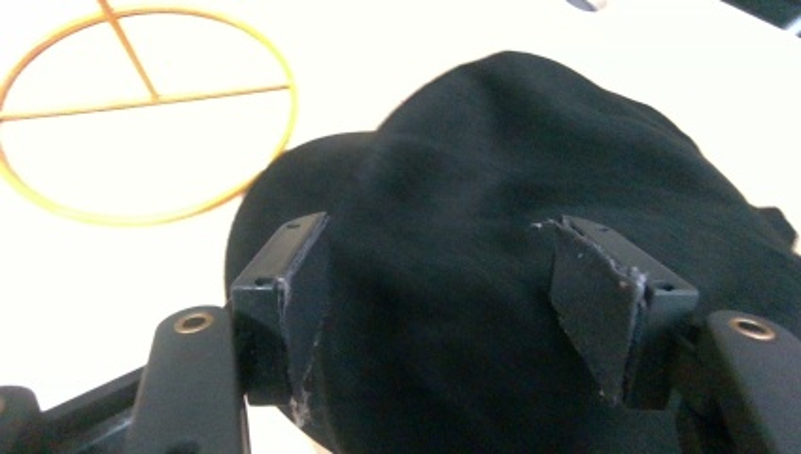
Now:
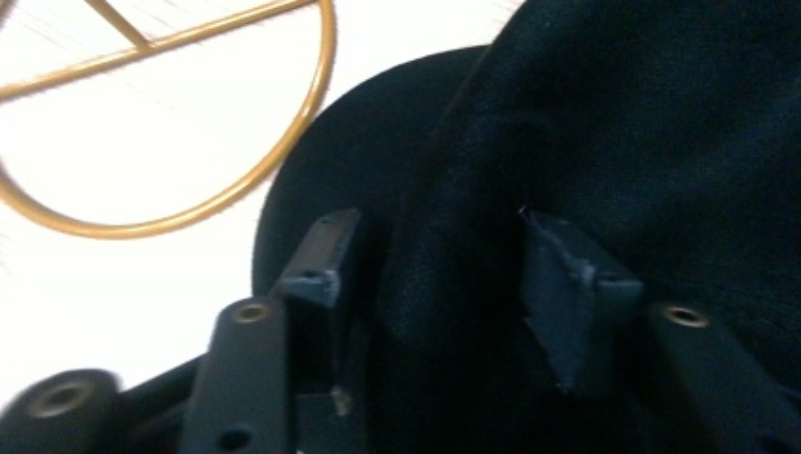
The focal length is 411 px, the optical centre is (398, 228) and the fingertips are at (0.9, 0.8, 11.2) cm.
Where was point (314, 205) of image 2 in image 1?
[289, 209]
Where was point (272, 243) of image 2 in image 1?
[245, 244]
